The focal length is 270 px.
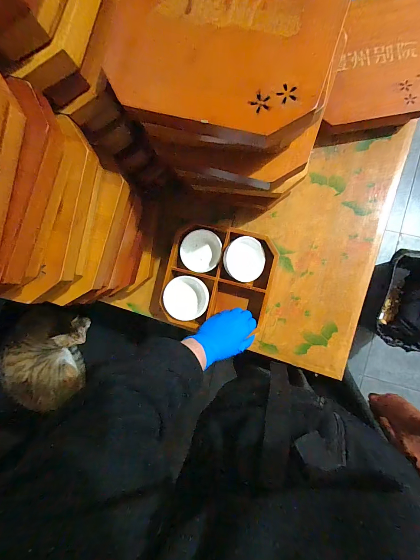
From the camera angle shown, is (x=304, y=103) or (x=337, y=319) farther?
(x=337, y=319)

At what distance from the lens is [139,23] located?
0.911ft

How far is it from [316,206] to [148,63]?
0.397 metres

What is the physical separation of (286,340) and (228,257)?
0.209m

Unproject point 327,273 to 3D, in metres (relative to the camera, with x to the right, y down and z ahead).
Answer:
(0.236, -0.013, 0.550)

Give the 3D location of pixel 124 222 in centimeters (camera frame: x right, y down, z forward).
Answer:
(-13.0, -8.8, 41.7)

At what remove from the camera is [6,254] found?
0.868 ft

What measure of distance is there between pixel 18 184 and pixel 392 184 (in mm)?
622

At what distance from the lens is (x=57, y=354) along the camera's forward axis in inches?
32.81

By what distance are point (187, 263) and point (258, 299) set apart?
163mm

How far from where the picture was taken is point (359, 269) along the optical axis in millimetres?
536

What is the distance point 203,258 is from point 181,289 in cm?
8.1

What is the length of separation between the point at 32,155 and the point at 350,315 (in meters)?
0.555

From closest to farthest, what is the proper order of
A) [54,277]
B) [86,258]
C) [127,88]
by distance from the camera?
[127,88]
[54,277]
[86,258]

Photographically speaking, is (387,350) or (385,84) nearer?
(385,84)

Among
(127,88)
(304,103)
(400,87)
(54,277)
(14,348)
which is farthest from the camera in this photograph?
(14,348)

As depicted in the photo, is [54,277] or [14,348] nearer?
[54,277]

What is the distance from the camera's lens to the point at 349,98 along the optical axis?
0.500 metres

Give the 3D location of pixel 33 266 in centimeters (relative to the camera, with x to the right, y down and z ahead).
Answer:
(-19.7, -1.5, 30.5)

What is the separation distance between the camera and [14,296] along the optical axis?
31.8 cm

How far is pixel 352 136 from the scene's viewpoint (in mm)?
521

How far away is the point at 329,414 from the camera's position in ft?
1.135

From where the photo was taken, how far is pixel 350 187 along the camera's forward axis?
1.785ft
